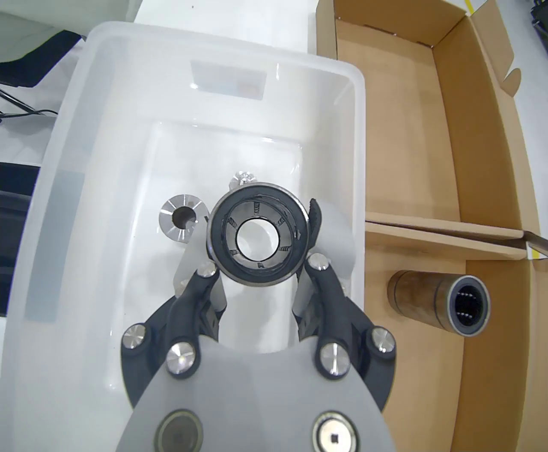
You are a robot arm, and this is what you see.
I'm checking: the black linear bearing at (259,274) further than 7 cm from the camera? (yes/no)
yes
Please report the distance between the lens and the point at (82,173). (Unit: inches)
5.6 in
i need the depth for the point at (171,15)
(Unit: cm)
24.9 cm
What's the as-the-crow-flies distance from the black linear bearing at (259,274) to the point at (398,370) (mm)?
231 mm
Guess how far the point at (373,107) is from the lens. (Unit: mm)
267 mm
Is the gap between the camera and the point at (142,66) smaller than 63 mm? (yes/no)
no
